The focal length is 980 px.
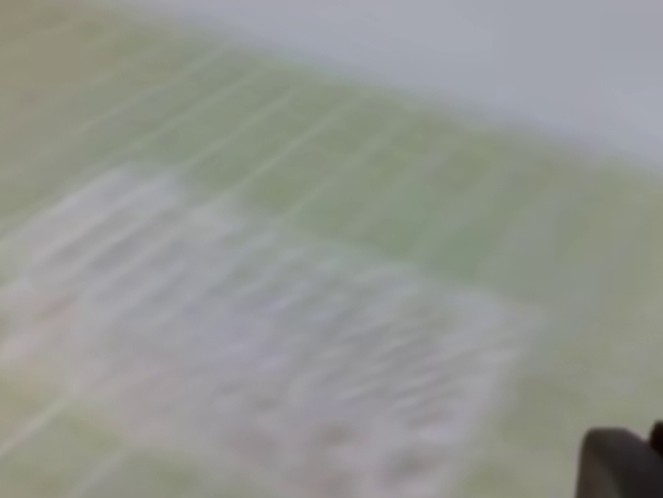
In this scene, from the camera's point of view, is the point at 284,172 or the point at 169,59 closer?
the point at 284,172

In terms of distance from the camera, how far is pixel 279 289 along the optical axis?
1.835ft

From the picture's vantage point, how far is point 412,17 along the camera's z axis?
2.659 feet

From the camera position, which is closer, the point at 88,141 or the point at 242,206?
the point at 242,206

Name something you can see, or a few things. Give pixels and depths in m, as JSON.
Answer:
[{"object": "holder", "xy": [258, 349], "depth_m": 0.514}]

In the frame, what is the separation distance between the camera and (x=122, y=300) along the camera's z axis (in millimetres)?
535

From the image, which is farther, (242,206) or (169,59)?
(169,59)

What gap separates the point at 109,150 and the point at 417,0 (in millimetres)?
286

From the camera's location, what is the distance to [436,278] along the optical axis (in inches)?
23.14

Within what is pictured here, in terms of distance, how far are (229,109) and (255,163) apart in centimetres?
8.0

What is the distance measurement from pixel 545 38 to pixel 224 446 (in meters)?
0.445

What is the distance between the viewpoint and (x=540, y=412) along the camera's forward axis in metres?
0.500

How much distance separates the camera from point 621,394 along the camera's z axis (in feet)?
1.703

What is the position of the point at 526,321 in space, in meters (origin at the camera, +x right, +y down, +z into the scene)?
(0.109, 0.041, 0.562)

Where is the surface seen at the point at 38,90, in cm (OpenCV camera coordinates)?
(-21.9, -11.9, 73.4)

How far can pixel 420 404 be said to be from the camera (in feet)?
1.621

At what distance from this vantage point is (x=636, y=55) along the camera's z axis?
730mm

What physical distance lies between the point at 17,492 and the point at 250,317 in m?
0.165
